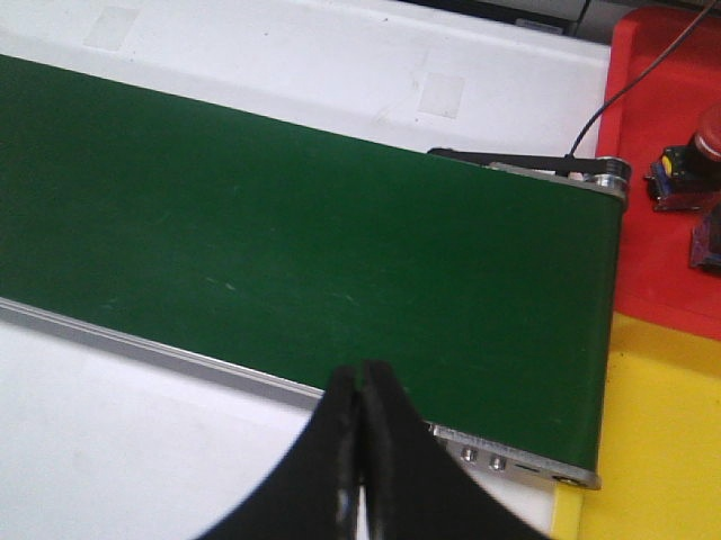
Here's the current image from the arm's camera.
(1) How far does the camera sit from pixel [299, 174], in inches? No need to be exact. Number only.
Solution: 12
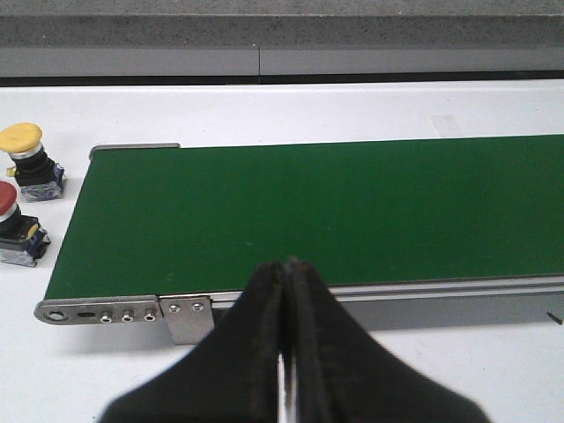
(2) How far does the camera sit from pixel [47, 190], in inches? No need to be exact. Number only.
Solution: 17
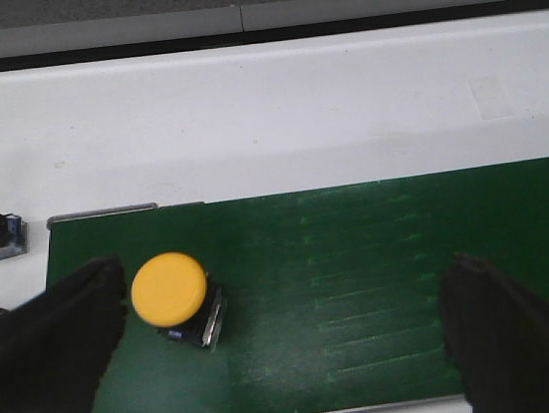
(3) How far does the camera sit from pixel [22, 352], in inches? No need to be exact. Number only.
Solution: 3
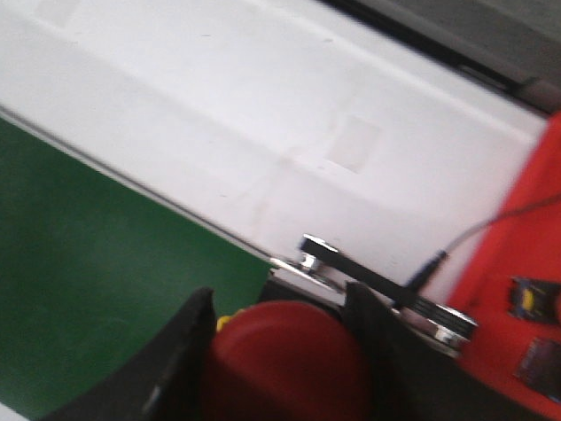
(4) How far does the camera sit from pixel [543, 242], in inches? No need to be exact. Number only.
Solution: 13
